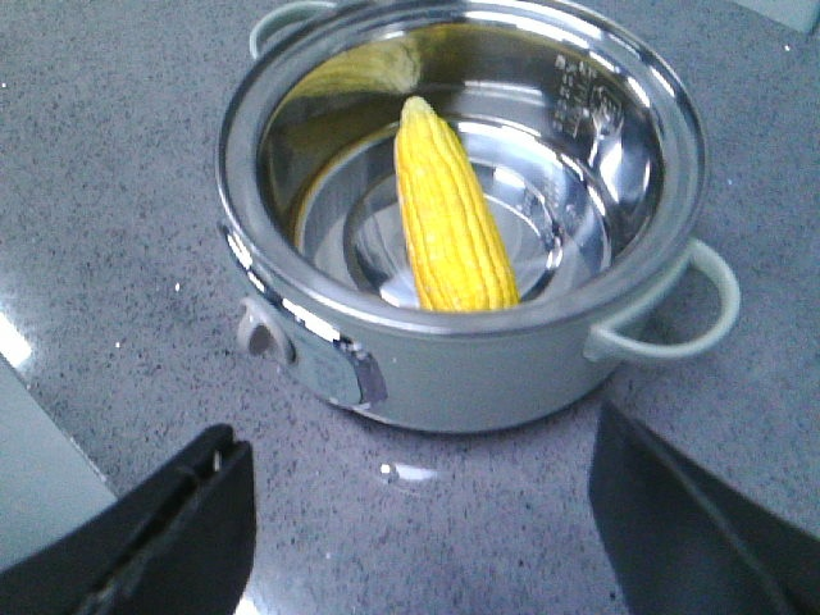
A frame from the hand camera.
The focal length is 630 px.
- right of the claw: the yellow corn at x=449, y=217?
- Yes.
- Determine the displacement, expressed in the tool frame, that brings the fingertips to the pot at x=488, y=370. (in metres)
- Go 0.03 m right, 0.06 m down and 0.14 m forward.
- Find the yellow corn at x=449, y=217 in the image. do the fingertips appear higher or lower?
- In the image, the fingertips appear lower than the yellow corn at x=449, y=217.
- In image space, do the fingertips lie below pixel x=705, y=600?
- No.
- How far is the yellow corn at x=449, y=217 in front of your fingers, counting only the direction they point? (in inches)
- 9 in from the fingertips.
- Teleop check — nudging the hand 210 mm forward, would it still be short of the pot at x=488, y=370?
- No.
